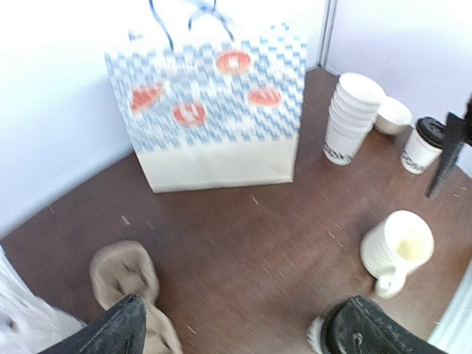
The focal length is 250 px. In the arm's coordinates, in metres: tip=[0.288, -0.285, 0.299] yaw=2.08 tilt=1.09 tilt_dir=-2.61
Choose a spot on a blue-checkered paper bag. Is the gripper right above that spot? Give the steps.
Blue-checkered paper bag: pixel (210, 108)
Going straight down, the gripper lands at: (252, 339)
Offset right in the image ≈ -0.055 m
Offset up in the image ≈ 0.291 m
Image right, in the arm's axes = (cos(yaw), sin(yaw)) = (cos(2.08), sin(2.08)) = (-0.487, 0.873)
Image up, in the arm's axes = (-sin(yaw), cos(yaw)) = (-0.873, -0.487)
Move = offset right * image right + offset up * image up = -0.055 * (-0.487, 0.873) + 0.291 * (-0.873, -0.487) = (-0.227, -0.190) m
New position = tip + move = (0.288, -0.285) + (-0.227, -0.190) = (0.061, -0.475) m
Length of the move = sqrt((-0.227)^2 + (-0.190)^2) = 0.296 m
Lined up (within 0.02 m)? 0.296 >= 0.02, so no
